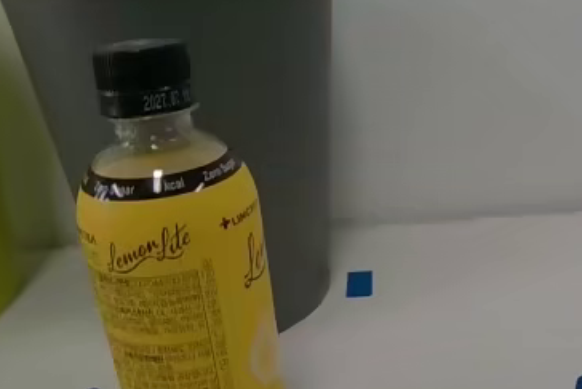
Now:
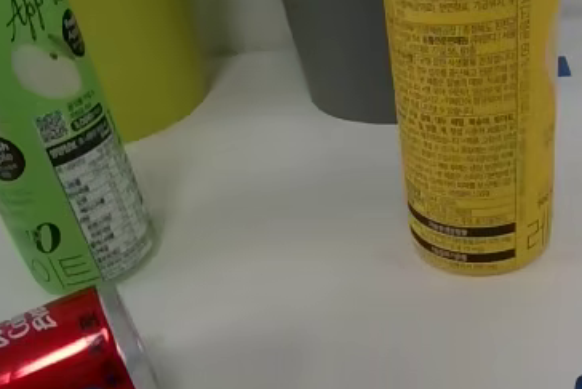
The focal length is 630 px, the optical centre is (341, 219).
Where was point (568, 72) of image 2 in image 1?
[369, 292]
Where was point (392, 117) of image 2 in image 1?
hidden
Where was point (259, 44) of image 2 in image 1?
hidden
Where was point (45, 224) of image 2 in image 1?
out of view
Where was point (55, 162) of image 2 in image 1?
out of view
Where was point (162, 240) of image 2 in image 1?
out of view
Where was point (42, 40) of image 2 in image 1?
out of view
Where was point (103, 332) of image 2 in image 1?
out of view
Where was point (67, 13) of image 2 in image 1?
out of view
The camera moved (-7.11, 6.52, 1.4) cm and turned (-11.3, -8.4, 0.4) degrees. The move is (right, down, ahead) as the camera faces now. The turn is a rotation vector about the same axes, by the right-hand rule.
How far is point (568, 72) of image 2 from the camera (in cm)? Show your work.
Match in image 1: (369, 292)
Lens distortion: small
Without the rotation = (369, 292) rotated by (11.3, 8.4, -0.4) degrees = (463, 167)
Disparity in x = 463 − 568 = -105 px
Pixels from centre = 463 − 341 = 122 px
Depth = (focal length × move right − pixels from centre × move ahead) / disparity = (630 × (-7.11) − 122 × 1.4) / (-105) = (-4479.3 − 170.8) / (-105) = -4650.1 / (-105) = 44.3 cm
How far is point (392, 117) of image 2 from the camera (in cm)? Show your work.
Match in image 1: hidden, so can't triangulate
Depth ≈ 40.7 cm
